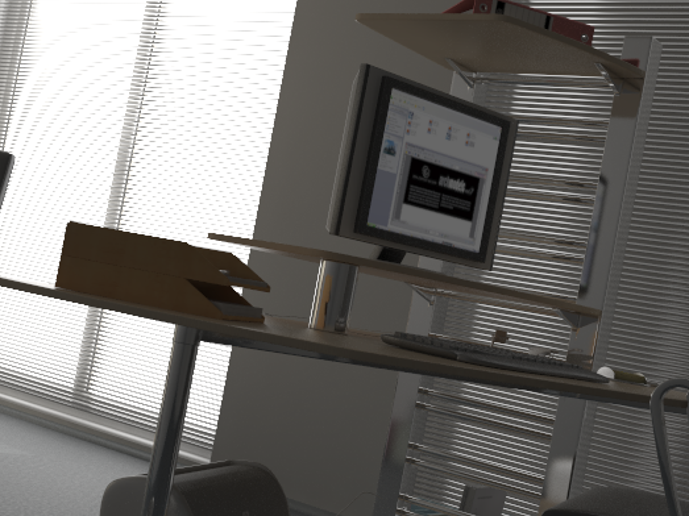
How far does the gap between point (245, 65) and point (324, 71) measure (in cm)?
50

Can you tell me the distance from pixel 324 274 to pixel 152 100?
302 centimetres

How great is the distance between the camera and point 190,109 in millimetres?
5168

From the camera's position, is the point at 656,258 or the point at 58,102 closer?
the point at 656,258

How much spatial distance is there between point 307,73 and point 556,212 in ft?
3.94

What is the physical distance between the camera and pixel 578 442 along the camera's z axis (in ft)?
9.24

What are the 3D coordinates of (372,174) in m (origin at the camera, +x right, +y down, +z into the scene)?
(0.06, -0.18, 2.53)

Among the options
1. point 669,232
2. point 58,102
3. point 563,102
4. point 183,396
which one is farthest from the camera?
point 58,102

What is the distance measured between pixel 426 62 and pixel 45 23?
7.43 ft

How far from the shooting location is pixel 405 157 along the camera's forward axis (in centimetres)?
260

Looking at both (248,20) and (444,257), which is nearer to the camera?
(444,257)

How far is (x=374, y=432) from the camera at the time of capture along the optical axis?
417 cm

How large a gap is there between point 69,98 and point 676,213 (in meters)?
3.14

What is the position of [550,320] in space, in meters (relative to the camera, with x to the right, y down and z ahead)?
(0.69, 0.21, 3.91)

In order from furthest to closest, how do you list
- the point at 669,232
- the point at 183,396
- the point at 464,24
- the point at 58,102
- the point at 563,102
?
1. the point at 58,102
2. the point at 563,102
3. the point at 669,232
4. the point at 464,24
5. the point at 183,396

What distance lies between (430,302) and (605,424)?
0.98 meters

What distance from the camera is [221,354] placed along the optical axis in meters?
4.72

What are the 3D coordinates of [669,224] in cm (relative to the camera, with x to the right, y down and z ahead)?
(103, -11, 372)

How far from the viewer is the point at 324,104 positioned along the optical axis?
4.50 metres

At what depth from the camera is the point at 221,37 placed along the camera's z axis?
5116 mm

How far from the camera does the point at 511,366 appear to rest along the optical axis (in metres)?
2.05

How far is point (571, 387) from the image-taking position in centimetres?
200

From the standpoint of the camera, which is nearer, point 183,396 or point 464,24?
point 183,396
